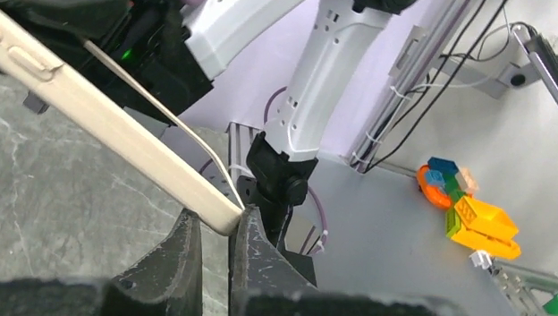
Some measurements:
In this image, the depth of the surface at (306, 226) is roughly 63.1 cm.
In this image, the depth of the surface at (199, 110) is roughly 78.2 cm.
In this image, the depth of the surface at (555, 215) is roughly 127.2 cm.
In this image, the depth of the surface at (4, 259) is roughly 38.0 cm.
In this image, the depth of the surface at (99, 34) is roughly 15.9 cm.
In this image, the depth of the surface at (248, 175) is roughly 68.1 cm.
